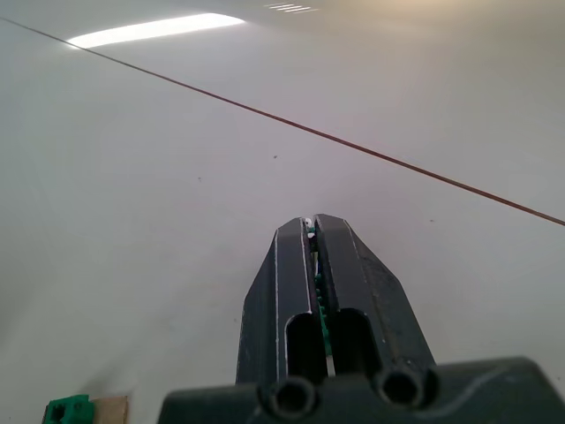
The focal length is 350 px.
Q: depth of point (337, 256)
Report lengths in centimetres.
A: 7.4 centimetres.
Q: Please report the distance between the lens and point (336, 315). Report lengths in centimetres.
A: 6.3 centimetres.
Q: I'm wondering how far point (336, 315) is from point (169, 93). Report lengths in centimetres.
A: 22.4 centimetres.
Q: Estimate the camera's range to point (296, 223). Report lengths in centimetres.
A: 9.0 centimetres.
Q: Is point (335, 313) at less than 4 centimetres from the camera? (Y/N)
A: N.
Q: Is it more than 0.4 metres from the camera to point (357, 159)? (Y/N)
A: N.
